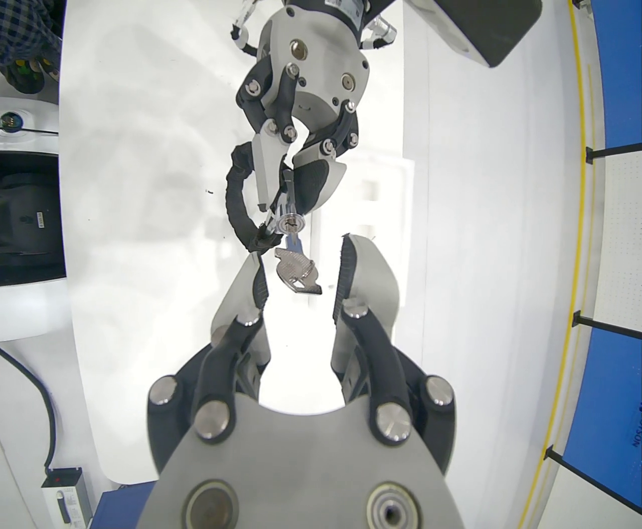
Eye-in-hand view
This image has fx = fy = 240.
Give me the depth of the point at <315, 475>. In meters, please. 0.048 m
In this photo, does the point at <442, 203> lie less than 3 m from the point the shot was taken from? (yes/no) Yes
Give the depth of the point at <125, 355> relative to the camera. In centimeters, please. 37.9 cm
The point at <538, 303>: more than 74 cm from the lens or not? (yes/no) Yes
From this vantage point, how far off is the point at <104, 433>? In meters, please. 0.378 m
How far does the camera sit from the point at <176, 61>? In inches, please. 14.0 in
